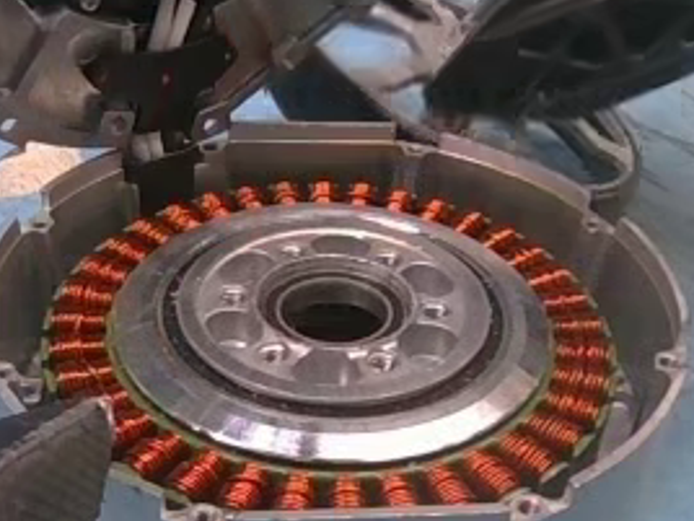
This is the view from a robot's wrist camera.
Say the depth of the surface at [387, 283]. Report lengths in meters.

The surface at [387, 283] sits about 0.15m away.

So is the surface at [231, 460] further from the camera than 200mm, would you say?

No

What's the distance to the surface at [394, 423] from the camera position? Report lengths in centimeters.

Somewhere near 12cm.

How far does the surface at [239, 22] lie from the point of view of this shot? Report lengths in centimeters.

16cm, roughly.

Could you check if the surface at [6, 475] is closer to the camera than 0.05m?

No

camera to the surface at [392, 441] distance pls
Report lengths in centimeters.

Approximately 12cm.

